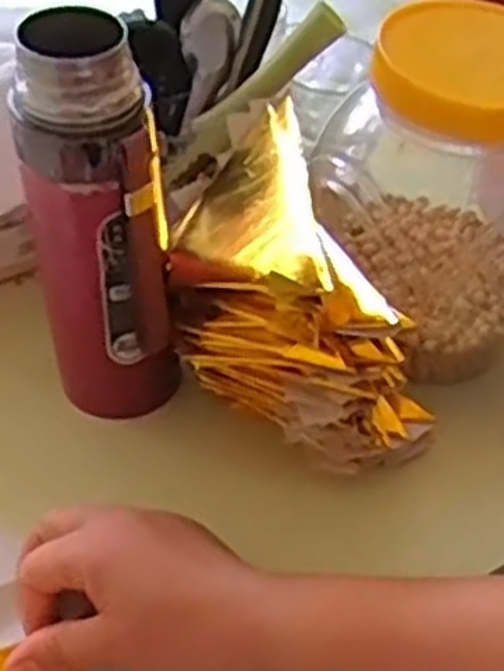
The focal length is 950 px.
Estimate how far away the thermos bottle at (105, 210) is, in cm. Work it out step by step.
Edges: (61, 7), (139, 418)
Real span ≈ 20.8 cm
Apparent span = √((139 − 61)² + (418 − 7)²) = 418 px
Distance = focal length × real span / apparent span = 950 × 20.8 / 418 = 47.3 cm
